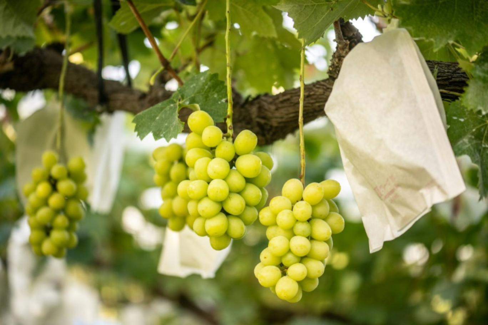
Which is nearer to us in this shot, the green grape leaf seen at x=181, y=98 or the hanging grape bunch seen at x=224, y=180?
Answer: hanging grape bunch
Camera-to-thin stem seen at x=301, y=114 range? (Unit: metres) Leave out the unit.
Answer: 0.891
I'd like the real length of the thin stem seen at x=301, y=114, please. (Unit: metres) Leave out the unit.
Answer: 0.190
